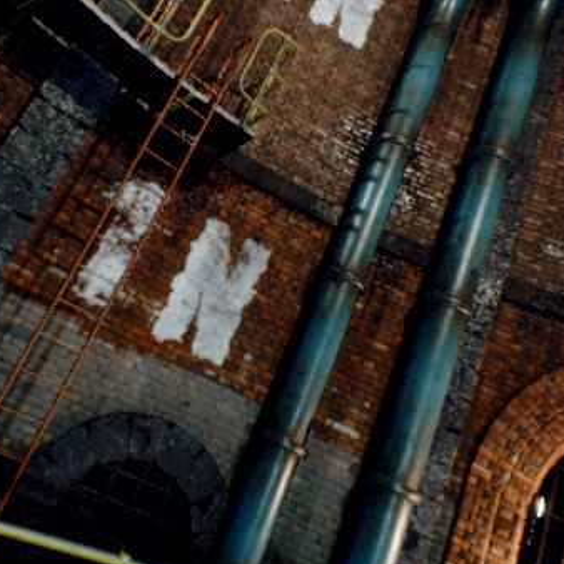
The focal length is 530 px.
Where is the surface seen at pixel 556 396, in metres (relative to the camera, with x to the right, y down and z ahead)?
(3.16, 1.26, 6.69)

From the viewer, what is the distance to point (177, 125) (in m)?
6.31

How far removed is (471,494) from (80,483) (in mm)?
4269

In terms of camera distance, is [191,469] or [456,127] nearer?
[191,469]

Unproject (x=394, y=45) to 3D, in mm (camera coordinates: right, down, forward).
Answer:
(1716, -3642, 7917)

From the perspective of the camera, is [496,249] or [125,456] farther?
[496,249]

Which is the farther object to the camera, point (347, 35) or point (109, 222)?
point (347, 35)

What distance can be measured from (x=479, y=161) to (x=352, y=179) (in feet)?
5.44

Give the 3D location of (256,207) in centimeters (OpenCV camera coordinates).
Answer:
(-35, -100, 688)

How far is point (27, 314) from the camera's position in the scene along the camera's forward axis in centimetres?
555

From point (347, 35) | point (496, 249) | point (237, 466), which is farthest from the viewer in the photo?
point (347, 35)

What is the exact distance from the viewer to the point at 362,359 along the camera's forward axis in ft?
22.8

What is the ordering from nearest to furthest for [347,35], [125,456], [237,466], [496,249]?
[125,456] < [237,466] < [496,249] < [347,35]

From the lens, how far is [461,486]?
6641mm

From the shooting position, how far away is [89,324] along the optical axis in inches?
233

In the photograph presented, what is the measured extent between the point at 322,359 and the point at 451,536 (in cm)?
233

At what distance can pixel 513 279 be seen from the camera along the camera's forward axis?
7.17m

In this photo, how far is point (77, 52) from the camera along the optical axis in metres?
5.44

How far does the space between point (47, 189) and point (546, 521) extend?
8.54m

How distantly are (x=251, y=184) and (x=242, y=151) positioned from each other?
461mm

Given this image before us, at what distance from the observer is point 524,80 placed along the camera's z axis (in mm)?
7388

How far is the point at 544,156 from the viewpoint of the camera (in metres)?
7.74

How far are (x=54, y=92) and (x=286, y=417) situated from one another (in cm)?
432
